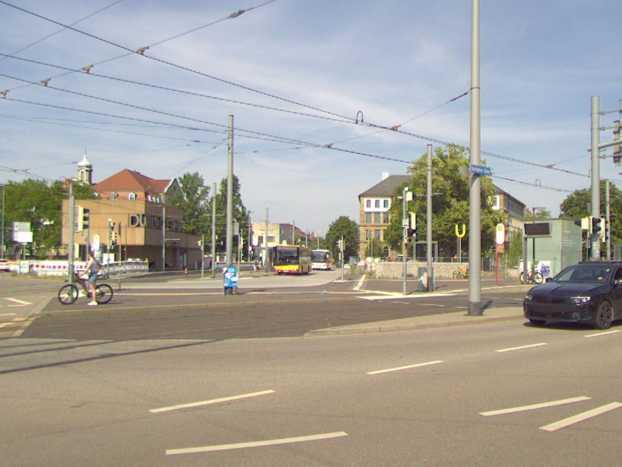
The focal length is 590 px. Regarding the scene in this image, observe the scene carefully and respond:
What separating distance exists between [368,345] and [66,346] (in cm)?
511

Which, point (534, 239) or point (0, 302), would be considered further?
point (534, 239)

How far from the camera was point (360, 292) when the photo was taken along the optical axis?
81.4ft

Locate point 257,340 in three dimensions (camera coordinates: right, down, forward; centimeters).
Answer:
(-96, 186, 1067)

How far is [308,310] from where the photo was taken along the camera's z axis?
55.5 feet

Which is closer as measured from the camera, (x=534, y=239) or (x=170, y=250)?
(x=534, y=239)

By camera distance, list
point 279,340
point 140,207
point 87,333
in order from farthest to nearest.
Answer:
point 140,207 > point 87,333 > point 279,340

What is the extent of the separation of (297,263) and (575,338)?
48670 mm

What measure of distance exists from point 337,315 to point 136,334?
5455mm

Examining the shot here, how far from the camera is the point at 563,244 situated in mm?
39010

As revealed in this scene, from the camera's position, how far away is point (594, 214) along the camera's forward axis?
770 inches

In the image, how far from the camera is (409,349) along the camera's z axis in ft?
30.6

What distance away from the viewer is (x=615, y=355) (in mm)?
8299

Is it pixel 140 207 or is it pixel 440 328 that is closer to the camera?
pixel 440 328

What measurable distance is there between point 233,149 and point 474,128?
1338 centimetres

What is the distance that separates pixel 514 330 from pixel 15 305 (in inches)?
565

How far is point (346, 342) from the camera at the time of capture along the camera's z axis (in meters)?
10.2

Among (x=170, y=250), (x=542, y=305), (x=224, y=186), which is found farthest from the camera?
(x=170, y=250)

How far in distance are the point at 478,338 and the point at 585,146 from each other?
1223cm

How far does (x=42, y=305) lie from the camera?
17.9 meters

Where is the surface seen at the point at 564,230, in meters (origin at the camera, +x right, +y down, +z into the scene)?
(17.28, -0.20, 38.99)

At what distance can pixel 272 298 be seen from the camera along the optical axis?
2140 centimetres

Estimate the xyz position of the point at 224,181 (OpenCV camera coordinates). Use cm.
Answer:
(-380, -222, 2641)
